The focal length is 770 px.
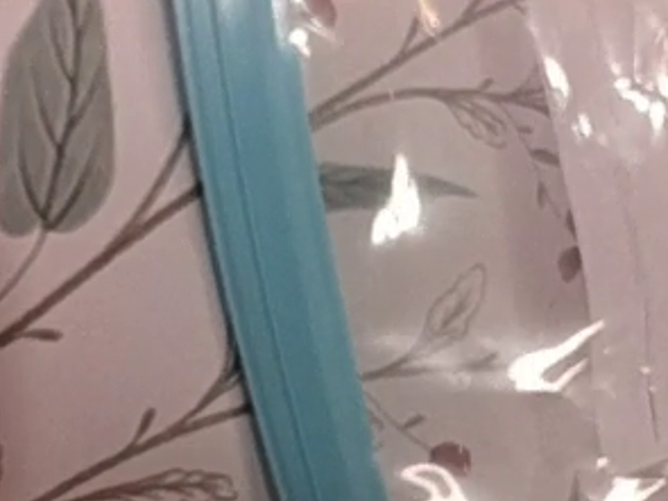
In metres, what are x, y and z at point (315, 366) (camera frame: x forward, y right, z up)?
(0.091, -0.002, -0.014)

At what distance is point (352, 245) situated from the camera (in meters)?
0.10

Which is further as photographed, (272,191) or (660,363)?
(660,363)

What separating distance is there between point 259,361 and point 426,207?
0.03 m

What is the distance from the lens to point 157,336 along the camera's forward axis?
8.4cm

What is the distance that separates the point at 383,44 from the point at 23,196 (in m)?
0.05

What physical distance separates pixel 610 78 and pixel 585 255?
3.1 cm

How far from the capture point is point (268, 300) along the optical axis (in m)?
0.09

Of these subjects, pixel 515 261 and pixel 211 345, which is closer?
pixel 211 345

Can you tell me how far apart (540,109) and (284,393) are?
59 mm

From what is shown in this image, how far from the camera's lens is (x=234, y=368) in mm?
89

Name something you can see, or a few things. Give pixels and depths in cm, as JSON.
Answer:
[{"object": "zipper", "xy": [277, 391], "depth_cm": 8.9}]

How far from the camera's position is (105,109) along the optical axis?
0.08 meters

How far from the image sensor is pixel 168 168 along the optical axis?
8.4cm

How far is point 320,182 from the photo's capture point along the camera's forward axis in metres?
0.09

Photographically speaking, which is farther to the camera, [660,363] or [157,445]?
[660,363]

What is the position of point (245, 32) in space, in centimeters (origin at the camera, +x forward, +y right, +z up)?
(8.7, -1.1, 2.5)

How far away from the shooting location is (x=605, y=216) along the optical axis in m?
0.12
